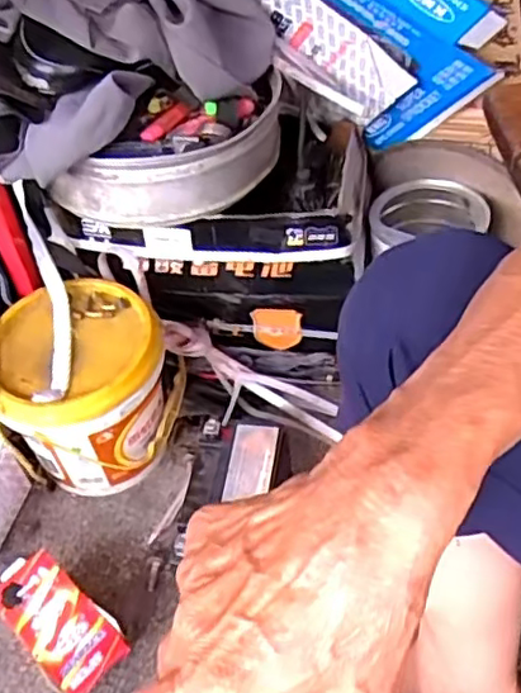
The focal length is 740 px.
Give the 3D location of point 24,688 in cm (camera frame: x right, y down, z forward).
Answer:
(-21.0, 30.4, 66.2)

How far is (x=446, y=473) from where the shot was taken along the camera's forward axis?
0.25 metres

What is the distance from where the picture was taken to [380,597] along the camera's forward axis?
0.24m

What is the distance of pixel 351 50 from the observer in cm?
70.5

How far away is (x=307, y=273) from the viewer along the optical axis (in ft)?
2.50

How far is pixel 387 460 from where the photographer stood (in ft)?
0.83

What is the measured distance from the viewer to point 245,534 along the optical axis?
0.27 m

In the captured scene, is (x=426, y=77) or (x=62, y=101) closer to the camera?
(x=62, y=101)

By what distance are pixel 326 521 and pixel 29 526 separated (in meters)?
0.59

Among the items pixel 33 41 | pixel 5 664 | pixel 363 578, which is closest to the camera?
pixel 363 578

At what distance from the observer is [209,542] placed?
0.28 m

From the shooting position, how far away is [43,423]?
66.0cm

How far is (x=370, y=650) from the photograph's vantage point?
0.24m

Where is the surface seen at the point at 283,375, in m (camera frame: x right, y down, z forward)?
(0.026, 0.033, 0.855)

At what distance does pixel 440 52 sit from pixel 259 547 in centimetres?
55.5

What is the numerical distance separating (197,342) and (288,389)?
11.1cm

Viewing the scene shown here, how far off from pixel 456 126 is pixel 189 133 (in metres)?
0.29

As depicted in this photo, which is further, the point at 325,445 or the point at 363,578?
the point at 325,445

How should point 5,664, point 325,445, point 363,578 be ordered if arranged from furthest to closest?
point 325,445
point 5,664
point 363,578

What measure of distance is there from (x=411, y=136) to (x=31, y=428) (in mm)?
506

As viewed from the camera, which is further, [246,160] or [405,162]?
[405,162]

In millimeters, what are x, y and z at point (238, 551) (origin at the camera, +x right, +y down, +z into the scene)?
(-8, 73, 266)

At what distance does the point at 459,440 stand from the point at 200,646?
11.3 centimetres
